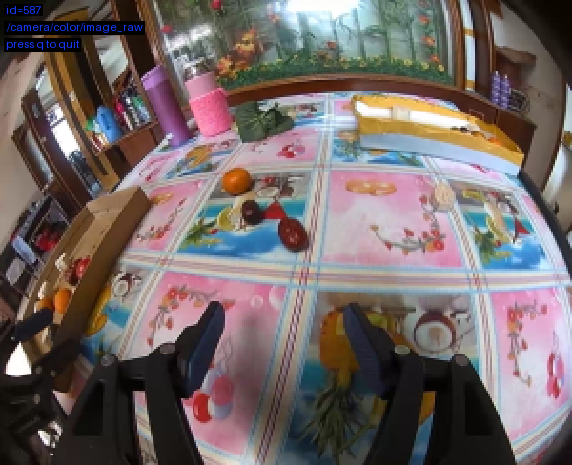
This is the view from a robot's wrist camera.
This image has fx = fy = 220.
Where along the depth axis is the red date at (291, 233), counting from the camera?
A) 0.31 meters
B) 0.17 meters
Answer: B)
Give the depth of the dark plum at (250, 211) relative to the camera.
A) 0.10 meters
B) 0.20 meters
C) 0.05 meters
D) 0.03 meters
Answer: B)
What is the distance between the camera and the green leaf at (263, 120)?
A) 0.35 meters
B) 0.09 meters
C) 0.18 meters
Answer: A)
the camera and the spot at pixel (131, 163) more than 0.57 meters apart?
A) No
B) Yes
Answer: B)
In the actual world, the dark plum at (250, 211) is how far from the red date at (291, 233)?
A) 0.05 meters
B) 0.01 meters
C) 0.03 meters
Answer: A)
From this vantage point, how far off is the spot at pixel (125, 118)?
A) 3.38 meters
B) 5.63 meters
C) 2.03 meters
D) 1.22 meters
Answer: D)
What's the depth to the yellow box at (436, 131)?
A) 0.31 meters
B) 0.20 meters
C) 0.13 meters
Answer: B)
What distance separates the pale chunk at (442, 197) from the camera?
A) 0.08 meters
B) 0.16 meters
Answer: B)
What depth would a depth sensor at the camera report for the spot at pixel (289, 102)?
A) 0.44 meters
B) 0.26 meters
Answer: A)
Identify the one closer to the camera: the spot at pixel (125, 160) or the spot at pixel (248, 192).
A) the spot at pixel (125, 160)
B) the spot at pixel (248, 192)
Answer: B)
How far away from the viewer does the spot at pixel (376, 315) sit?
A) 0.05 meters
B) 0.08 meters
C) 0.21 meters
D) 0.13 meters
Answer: D)
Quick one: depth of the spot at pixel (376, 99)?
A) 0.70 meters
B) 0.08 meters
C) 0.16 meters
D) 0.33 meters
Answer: D)
